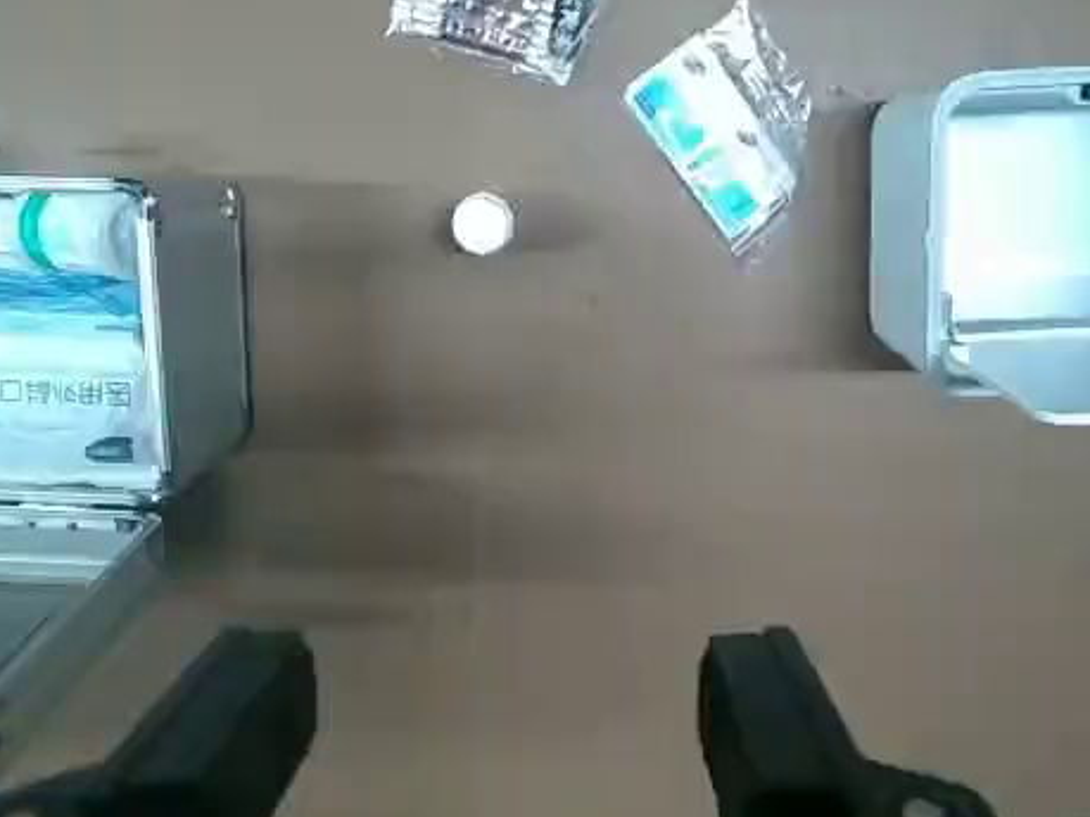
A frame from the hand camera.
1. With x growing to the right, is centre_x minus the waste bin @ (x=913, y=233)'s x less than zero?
yes
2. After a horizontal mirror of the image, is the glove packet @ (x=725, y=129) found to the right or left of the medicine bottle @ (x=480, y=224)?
left
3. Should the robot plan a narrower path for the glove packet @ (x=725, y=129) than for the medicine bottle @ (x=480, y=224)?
no
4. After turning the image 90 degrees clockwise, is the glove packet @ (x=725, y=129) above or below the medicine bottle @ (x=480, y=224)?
below
